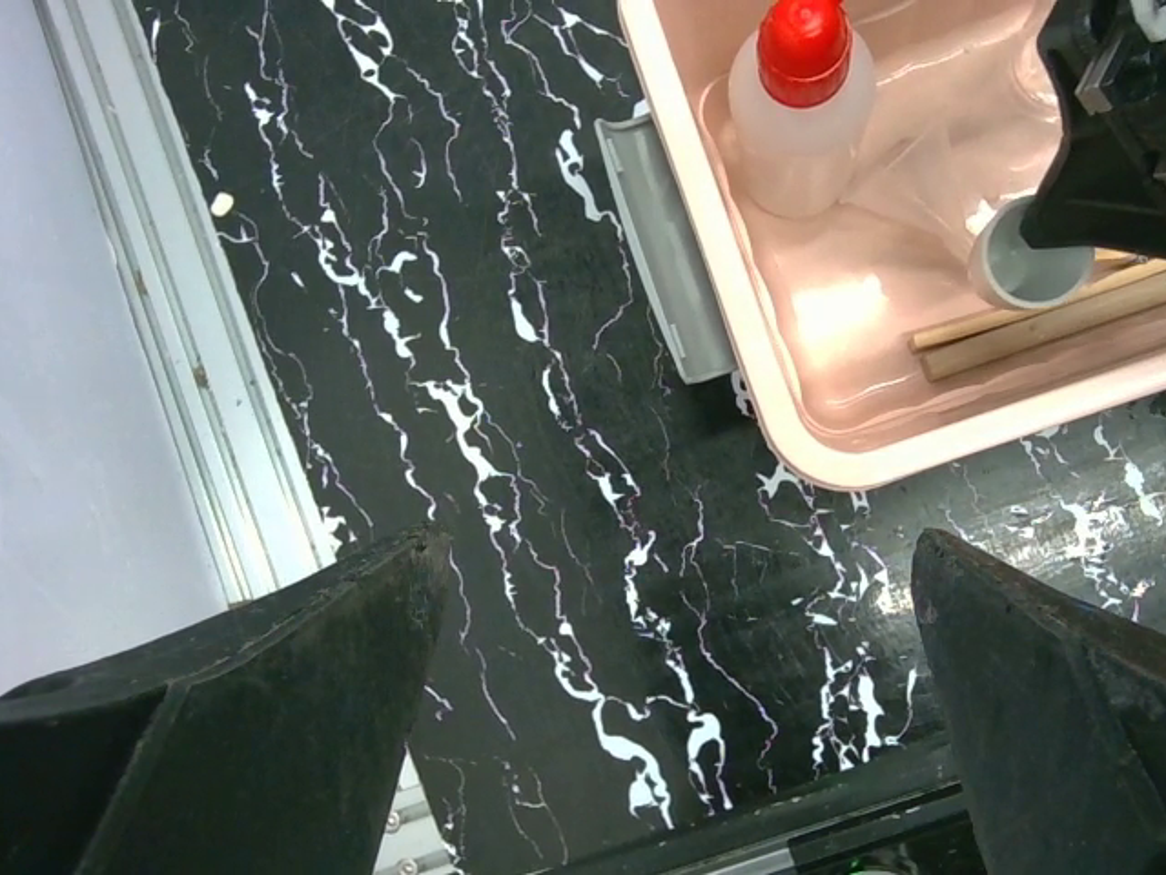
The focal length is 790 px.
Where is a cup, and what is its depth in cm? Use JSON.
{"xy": [1028, 272], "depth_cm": 33.7}
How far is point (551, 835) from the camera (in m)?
0.43
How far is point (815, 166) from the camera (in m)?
0.33
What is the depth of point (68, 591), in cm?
39.2
